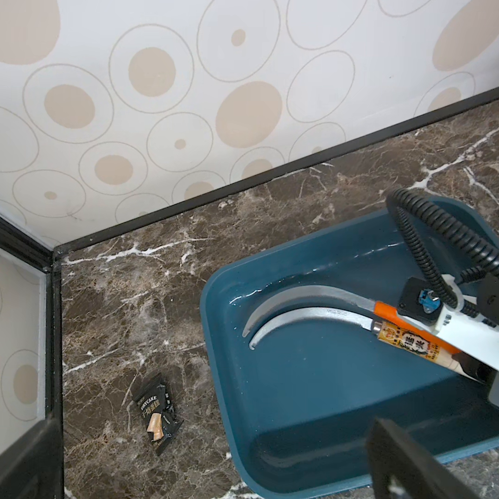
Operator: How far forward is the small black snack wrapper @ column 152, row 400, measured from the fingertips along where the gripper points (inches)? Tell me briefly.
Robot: 8.9 in ahead.
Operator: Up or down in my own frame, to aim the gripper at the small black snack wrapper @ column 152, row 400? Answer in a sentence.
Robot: It's down.
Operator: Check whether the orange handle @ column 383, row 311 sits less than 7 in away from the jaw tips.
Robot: No
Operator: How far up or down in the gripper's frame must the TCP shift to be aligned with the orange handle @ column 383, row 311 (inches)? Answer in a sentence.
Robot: You'd move 5.2 in down.
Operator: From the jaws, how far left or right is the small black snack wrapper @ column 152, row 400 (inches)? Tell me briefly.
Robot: Looks like 3.3 in left.
